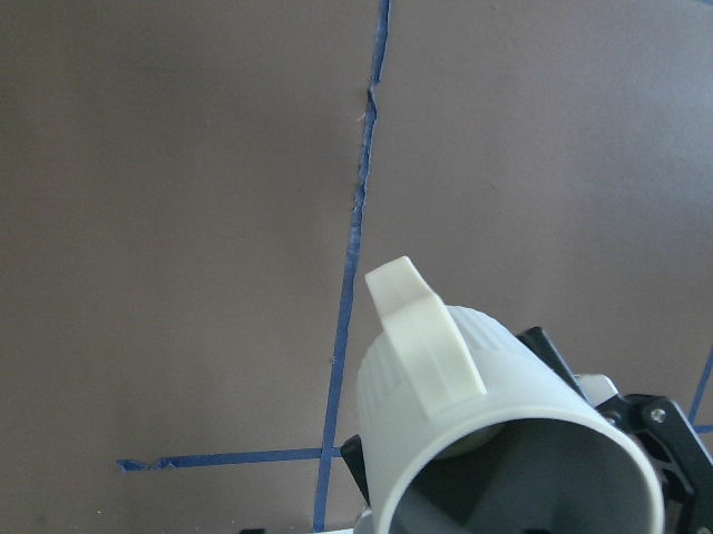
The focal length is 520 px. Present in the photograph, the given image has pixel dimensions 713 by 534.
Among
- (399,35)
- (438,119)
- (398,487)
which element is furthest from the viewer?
(438,119)

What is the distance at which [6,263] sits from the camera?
0.328 m

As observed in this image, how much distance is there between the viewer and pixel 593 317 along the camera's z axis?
47.2 cm

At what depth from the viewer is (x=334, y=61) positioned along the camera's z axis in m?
0.348

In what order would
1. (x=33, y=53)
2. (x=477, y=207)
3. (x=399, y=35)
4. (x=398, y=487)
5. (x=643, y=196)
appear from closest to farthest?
(x=398, y=487)
(x=33, y=53)
(x=399, y=35)
(x=477, y=207)
(x=643, y=196)

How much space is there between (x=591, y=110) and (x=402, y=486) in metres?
0.370

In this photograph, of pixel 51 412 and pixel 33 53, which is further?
pixel 51 412

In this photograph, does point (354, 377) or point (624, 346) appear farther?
point (624, 346)

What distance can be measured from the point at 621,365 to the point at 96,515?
473 mm

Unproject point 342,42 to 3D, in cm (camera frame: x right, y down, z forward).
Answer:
(-1.0, -15.2, 34.6)

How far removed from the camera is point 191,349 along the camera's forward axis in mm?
377

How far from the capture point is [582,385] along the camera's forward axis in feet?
0.746

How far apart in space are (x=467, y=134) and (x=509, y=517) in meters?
0.284

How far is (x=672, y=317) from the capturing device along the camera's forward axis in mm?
499

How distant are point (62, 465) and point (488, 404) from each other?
357mm

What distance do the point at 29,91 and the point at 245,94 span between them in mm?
126

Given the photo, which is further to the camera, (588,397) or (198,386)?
(198,386)

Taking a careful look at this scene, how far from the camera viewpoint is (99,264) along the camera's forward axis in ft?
1.126

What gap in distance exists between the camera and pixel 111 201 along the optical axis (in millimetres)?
335

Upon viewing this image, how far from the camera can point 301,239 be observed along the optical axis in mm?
377

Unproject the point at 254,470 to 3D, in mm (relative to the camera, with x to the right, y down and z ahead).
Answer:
(-83, 162, 419)

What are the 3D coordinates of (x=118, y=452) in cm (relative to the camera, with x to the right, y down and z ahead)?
(-17.6, 13.5, 38.3)

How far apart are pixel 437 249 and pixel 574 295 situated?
14.3 cm
